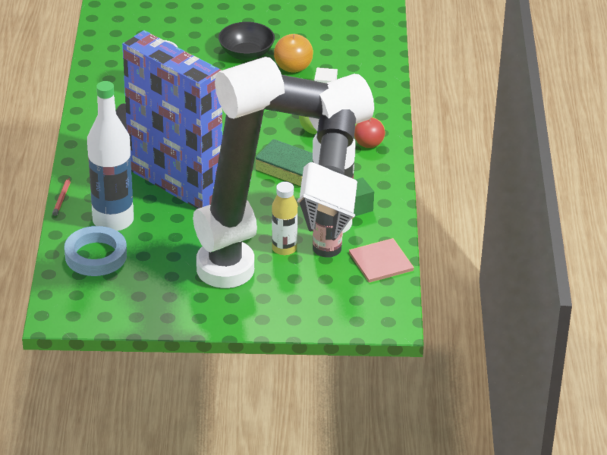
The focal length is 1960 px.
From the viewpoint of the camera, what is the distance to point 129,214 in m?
3.621

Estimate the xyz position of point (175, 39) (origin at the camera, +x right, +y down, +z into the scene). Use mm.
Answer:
(-267, -393, 4106)

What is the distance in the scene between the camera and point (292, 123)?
388.7 centimetres

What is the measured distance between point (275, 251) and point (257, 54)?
0.591 m

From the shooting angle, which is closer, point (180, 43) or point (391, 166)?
point (391, 166)

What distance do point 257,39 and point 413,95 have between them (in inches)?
55.44

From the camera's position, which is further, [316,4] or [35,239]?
[35,239]

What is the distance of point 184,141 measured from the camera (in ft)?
11.797

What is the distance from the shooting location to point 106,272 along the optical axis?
3.526 meters

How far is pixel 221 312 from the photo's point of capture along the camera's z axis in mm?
3453

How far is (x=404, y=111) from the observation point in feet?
12.868

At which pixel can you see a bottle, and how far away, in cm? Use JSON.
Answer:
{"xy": [109, 164], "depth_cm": 352.3}

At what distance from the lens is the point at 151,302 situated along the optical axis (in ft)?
11.391

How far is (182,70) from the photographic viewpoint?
11.523ft

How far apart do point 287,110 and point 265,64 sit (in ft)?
0.279

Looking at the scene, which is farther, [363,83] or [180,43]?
[180,43]

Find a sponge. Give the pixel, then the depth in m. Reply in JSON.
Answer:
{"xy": [283, 161], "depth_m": 3.740}

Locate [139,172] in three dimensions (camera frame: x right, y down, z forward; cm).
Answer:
(-31.2, -10.5, 374.1)

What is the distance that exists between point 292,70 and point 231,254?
2.109 feet
